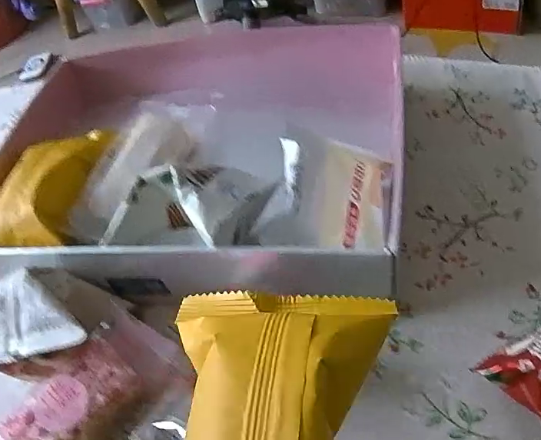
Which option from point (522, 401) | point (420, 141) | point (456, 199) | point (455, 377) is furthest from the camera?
point (420, 141)

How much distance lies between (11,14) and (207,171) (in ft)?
4.17

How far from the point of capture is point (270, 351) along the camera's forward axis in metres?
0.13

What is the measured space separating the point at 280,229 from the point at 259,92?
164 millimetres

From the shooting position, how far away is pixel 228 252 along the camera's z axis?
0.25 meters

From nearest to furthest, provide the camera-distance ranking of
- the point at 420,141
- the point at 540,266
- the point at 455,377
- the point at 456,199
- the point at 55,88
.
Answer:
the point at 455,377, the point at 540,266, the point at 456,199, the point at 420,141, the point at 55,88

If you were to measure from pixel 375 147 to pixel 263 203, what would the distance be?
10.2cm

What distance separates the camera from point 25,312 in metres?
0.25

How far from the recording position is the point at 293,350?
131mm

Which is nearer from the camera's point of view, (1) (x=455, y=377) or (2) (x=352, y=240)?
(1) (x=455, y=377)

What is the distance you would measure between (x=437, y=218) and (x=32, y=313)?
0.703 ft

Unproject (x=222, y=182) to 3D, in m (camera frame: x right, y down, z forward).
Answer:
(-0.023, -0.018, 0.279)

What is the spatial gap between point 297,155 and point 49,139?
199 mm

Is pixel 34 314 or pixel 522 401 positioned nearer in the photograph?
pixel 522 401

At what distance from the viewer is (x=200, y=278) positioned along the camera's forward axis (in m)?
0.26

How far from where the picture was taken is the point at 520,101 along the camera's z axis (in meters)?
0.37

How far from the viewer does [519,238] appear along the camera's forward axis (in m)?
0.29

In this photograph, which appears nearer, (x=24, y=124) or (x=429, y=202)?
(x=429, y=202)

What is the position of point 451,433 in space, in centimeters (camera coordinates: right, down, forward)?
(7.9, 8.8, 22.3)

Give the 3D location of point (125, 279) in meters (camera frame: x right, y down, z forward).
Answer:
(-0.071, 0.028, 0.274)

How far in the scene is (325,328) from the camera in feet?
0.44

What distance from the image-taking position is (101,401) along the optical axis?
230mm

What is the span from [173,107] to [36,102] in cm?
10.3
